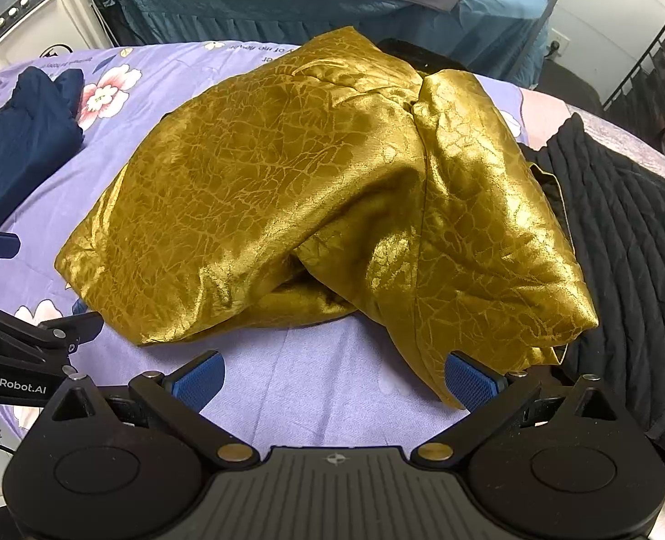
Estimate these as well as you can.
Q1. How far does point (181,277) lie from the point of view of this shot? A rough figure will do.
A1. Relative to the camera, point (181,277) sits at a depth of 243 millimetres.

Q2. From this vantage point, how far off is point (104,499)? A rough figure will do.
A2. The distance from the camera to point (104,499) comes out to 36 millimetres.

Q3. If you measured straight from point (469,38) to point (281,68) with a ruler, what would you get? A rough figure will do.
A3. The vector from point (469,38) to point (281,68) has a length of 575 millimetres.

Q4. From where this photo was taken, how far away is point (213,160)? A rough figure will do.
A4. From the lens, point (213,160) is about 269 millimetres away.

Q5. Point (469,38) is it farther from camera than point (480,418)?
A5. yes

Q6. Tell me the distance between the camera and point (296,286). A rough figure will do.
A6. Judging by eye, point (296,286) is 286 millimetres from the camera.

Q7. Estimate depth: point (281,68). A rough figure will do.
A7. The camera sees point (281,68) at a depth of 253 millimetres.

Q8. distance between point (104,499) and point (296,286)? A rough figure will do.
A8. A string stretched from point (104,499) to point (296,286) would measure 251 millimetres.

